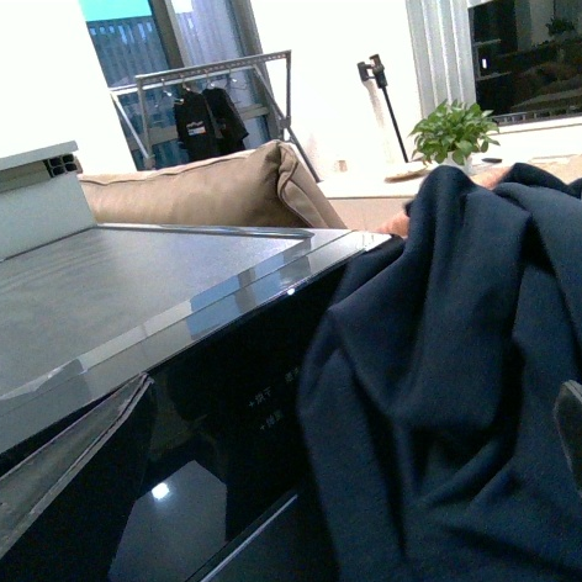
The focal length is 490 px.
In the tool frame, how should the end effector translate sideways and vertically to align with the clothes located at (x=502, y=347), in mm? right 62 millimetres / down 36 millimetres
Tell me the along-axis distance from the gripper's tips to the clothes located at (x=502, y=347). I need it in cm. 6.7 centimetres
